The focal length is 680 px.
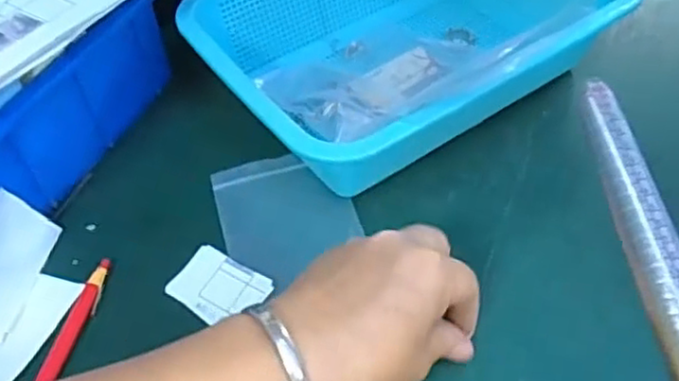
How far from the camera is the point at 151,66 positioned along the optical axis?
18.44 inches

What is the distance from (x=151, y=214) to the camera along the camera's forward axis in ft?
1.389

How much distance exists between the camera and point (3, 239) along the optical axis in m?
0.385

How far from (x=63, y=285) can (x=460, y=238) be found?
227 millimetres

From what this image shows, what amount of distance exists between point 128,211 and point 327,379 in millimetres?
211

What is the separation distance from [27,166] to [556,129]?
33.0cm

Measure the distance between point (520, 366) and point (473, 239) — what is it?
0.081 m

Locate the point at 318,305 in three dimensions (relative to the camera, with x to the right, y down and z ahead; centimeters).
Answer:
(-0.8, 4.7, 27.8)

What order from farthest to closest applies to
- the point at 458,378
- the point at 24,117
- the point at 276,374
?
1. the point at 24,117
2. the point at 458,378
3. the point at 276,374

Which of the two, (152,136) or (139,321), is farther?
(152,136)

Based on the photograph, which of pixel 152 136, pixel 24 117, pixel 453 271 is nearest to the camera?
pixel 453 271

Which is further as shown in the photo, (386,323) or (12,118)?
(12,118)

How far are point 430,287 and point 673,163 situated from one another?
23.8cm

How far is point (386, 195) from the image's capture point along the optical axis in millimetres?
426

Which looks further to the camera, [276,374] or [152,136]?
[152,136]

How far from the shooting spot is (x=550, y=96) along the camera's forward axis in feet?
1.548

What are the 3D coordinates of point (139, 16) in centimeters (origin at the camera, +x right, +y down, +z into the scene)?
(-12.8, -11.2, 43.4)

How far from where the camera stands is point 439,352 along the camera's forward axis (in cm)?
32.3

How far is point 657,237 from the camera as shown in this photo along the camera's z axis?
0.201m

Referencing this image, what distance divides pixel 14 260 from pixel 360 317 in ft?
0.731

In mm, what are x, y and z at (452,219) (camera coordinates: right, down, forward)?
(69, 18, 413)

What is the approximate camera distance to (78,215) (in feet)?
1.398

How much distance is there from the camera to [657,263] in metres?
0.197
